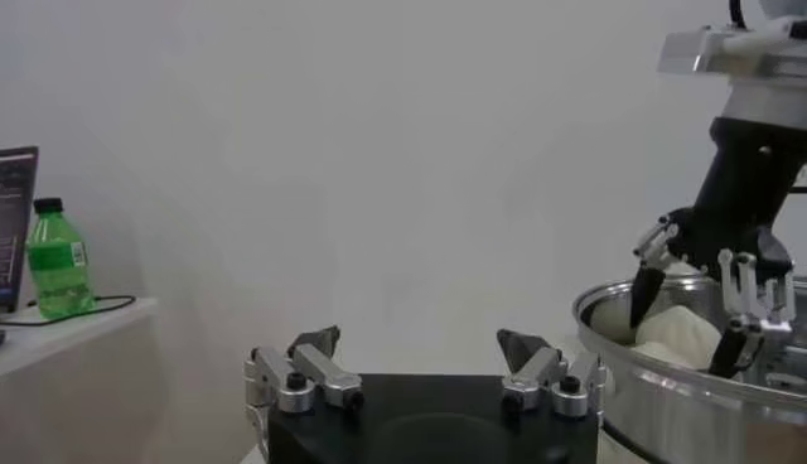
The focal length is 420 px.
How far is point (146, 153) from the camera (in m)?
0.74
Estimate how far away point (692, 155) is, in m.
0.57
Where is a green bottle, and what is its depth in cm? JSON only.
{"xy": [57, 260], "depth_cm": 57.1}
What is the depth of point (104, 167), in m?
0.76
